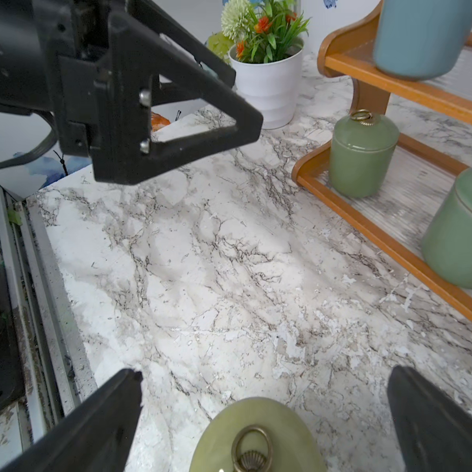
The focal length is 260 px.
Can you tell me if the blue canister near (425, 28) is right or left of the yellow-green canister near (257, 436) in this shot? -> right
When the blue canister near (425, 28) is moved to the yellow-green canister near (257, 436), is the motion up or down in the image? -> down
